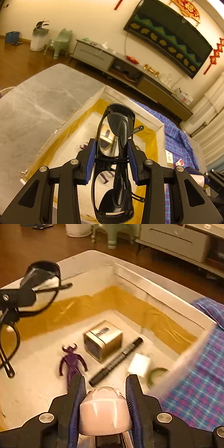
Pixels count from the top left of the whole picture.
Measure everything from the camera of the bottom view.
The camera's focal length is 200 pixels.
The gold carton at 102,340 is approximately 7cm in width.
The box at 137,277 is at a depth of 34cm.
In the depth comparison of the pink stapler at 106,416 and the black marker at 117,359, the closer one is the pink stapler.
